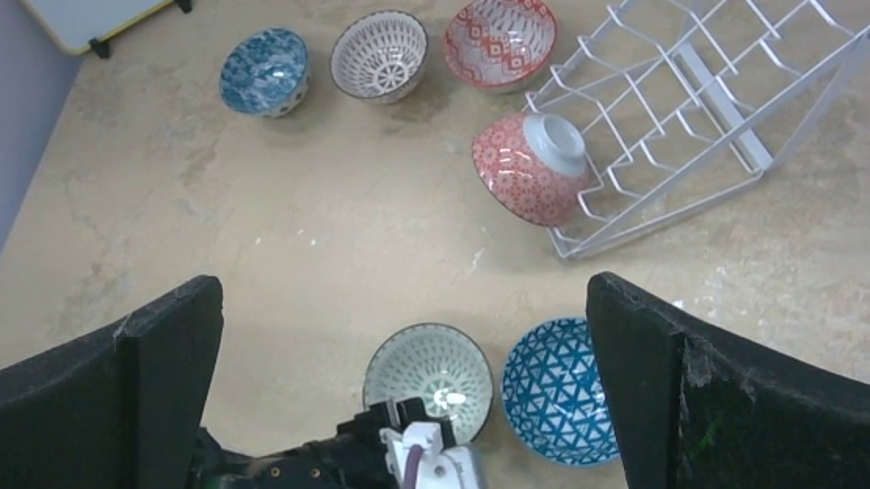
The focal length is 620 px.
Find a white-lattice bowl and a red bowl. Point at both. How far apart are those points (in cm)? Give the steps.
White-lattice bowl: pixel (378, 55), depth ≈ 72.0 cm
Red bowl: pixel (500, 39), depth ≈ 68.3 cm
Difference in the image plane ≈ 13.8 cm
Depth difference = 72.0 - 68.3 = 3.7 cm
Straight-line distance = √(difference in the image plane² + depth difference²) = √(13.8² + 3.7²) = 14.3 cm
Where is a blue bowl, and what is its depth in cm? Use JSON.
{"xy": [265, 72], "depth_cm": 77.3}
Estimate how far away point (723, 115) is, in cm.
58.0
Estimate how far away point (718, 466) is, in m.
0.086
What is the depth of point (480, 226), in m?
0.628
